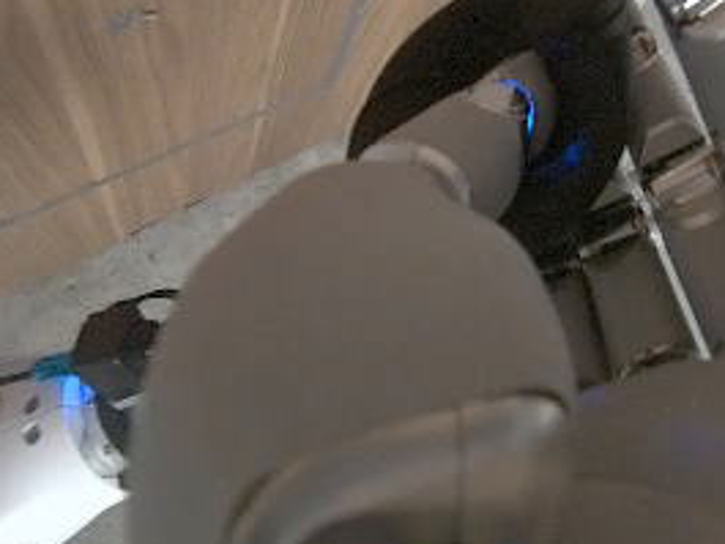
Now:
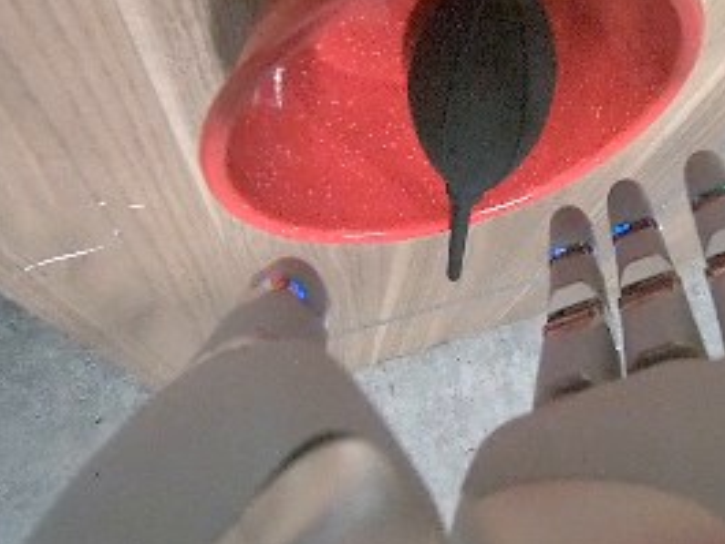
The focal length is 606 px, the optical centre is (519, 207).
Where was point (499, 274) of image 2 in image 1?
[216, 104]
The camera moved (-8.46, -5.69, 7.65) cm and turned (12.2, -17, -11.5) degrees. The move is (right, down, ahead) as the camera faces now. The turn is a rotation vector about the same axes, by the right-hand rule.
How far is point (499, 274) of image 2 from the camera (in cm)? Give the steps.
Match in image 1: (216, 104)
Lens distortion: small, but non-square pixels can throw off triangulation
Estimated depth ≈ 61.2 cm
